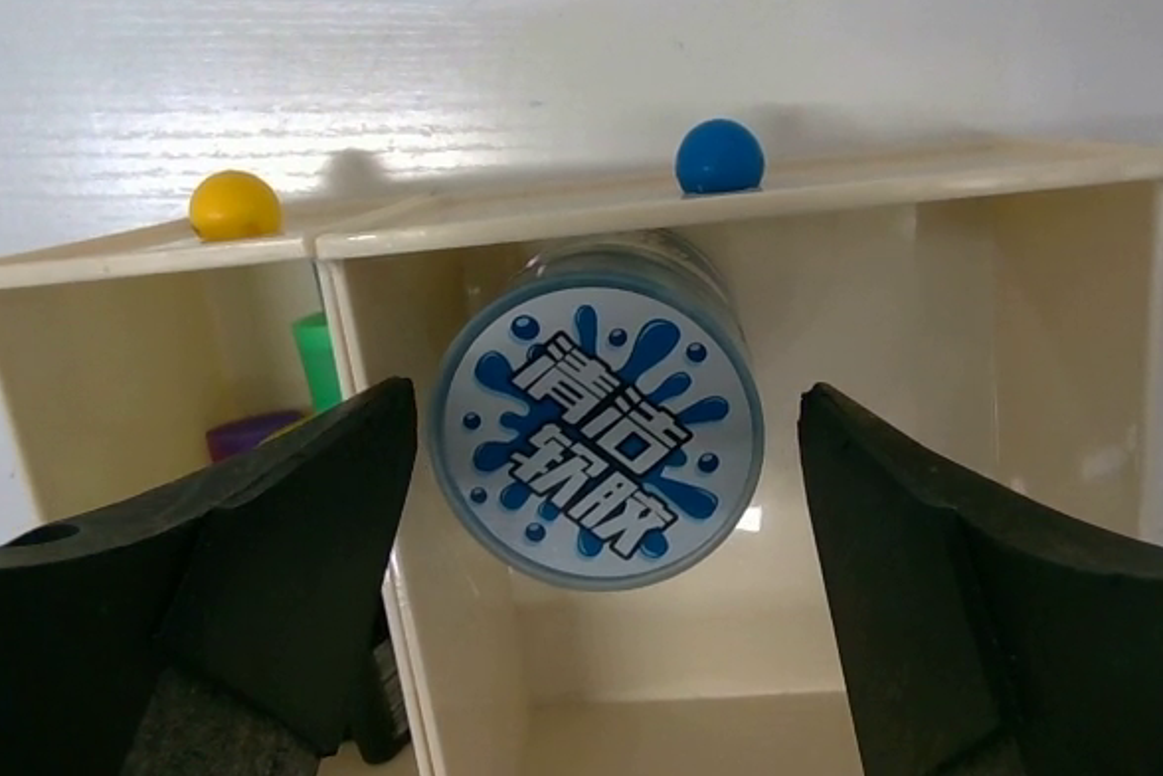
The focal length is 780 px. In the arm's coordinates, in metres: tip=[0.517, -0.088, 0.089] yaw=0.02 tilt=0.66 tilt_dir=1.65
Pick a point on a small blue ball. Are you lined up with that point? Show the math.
Small blue ball: at (720, 155)
Spot straight below the gripper: (604, 399)
Offset right in the image ~ 0.023 m
Offset up in the image ~ 0.046 m
Image right, in the arm's axes = (cos(yaw), sin(yaw)) = (cos(0.02), sin(0.02)) = (1.000, 0.020)
Image up, in the arm's axes = (-sin(yaw), cos(yaw)) = (-0.020, 1.000)
Move = offset right * image right + offset up * image up = 0.023 * (1.000, 0.020) + 0.046 * (-0.020, 1.000) = (0.022, 0.046) m
New position = tip + move = (0.517, -0.088) + (0.022, 0.046) = (0.539, -0.042) m
Length of the move = sqrt(0.022**2 + 0.046**2) = 0.051 m
Lined up (within 0.02 m)? 0.051 >= 0.02, so no
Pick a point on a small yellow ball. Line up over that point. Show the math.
Small yellow ball: at (236, 204)
Spot straight below the gripper: (604, 399)
Offset right in the image ~ -0.082 m
Offset up in the image ~ 0.036 m
Image right, in the arm's axes = (cos(yaw), sin(yaw)) = (cos(0.02), sin(0.02)) = (1.000, 0.020)
Image up, in the arm's axes = (-sin(yaw), cos(yaw)) = (-0.020, 1.000)
Move = offset right * image right + offset up * image up = -0.082 * (1.000, 0.020) + 0.036 * (-0.020, 1.000) = (-0.083, 0.034) m
New position = tip + move = (0.517, -0.088) + (-0.083, 0.034) = (0.434, -0.054) m
Length of the move = sqrt((-0.083)**2 + 0.034**2) = 0.090 m
Lined up already (within 0.02 m)? 0.090 >= 0.02, so no
